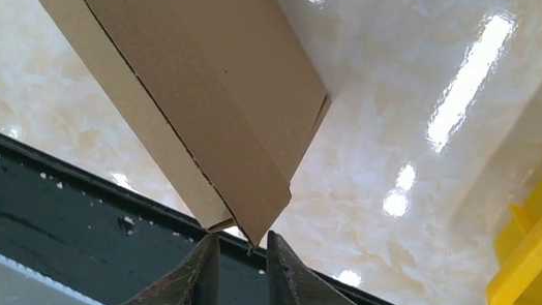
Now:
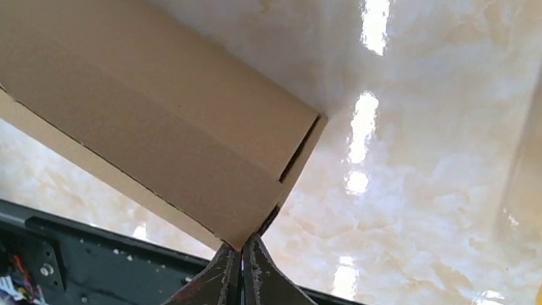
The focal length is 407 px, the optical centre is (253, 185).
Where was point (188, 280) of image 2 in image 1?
[127, 220]
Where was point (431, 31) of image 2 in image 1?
[462, 23]
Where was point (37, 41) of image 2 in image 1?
out of view
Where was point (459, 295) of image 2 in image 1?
[402, 272]
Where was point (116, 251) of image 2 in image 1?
[43, 175]
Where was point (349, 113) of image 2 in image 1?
[358, 82]
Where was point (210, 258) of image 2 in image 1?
[160, 201]
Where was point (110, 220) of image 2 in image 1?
[43, 139]
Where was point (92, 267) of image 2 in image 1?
[6, 188]
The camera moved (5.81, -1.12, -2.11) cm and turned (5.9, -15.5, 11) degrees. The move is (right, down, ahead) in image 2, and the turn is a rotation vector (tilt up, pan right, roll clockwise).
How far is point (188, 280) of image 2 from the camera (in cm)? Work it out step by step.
Match in image 1: (127, 220)
Lens distortion: small
Corrected for the turn = (127, 220) rotated by (-5.9, 15.5, -11) degrees = (252, 273)
Parallax in x = 252 - 188 = 64 px
Pixels from centre = 252 - 253 = -1 px
Depth = (focal length * move right - pixels from centre * move ahead) / parallax = (407 * 5.81 - (-1) * (-2.11)) / 64 = (2364.67 - 2.11) / 64 = 2362.56 / 64 = 36.9 cm
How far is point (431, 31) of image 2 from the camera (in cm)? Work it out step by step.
Match in image 1: (462, 23)
Lens distortion: small
Corrected for the turn = (462, 23) rotated by (-5.9, 15.5, -11) degrees = (573, -8)
Parallax in x = 573 - 431 = 142 px
Pixels from centre = 573 - 253 = 320 px
Depth = (focal length * move right - pixels from centre * move ahead) / parallax = (407 * 5.81 - 320 * (-2.11)) / 142 = (2364.67 - (-675.2)) / 142 = 3039.87 / 142 = 21.4 cm
